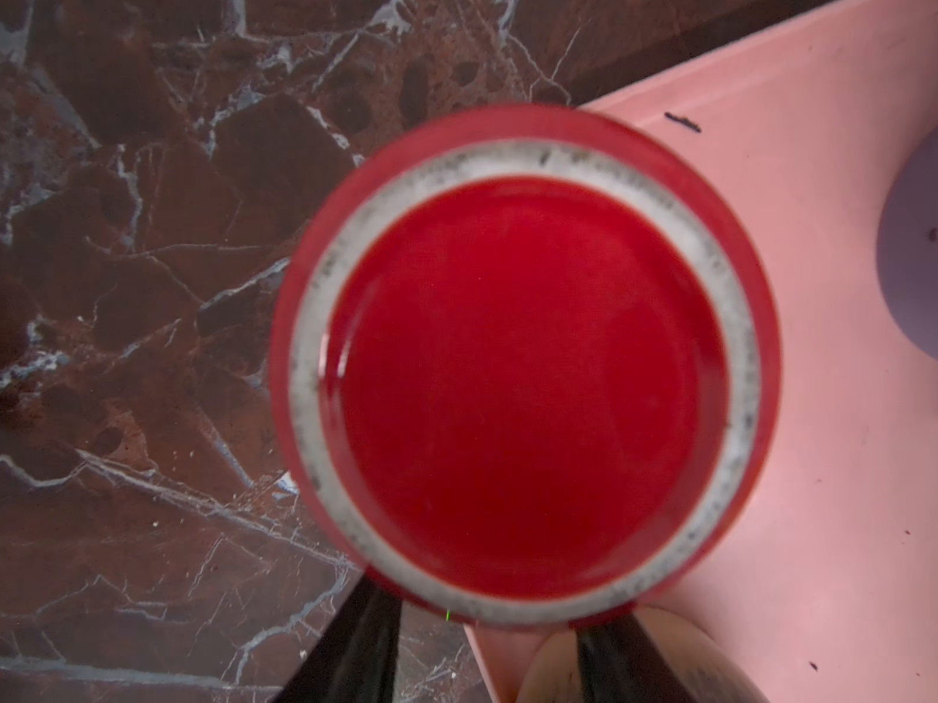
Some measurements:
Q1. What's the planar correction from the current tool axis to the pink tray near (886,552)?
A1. 15.3 centimetres to the right, 4.5 centimetres down.

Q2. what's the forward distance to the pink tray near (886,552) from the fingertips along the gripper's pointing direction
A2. Approx. 3.9 centimetres.

